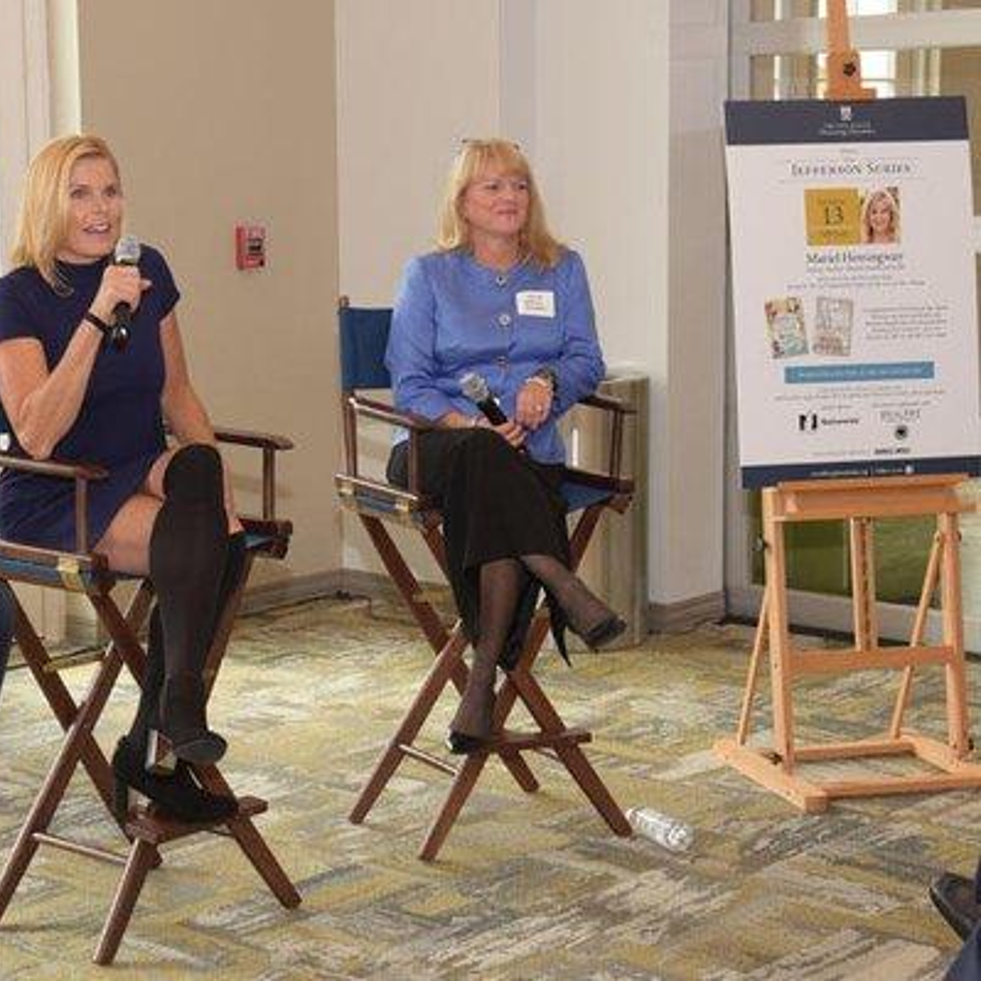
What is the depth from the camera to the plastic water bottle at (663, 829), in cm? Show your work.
Edge pixels: (625, 811), (691, 844)
Actual size across the view ≈ 16.2 cm
Apparent size = √((691 − 625)² + (844 − 811)²) = 74 px
Focal length ≈ 2250 px
Depth = focal length × actual size ÷ apparent size = 2250 × 16.2 ÷ 74 = 492.6 cm
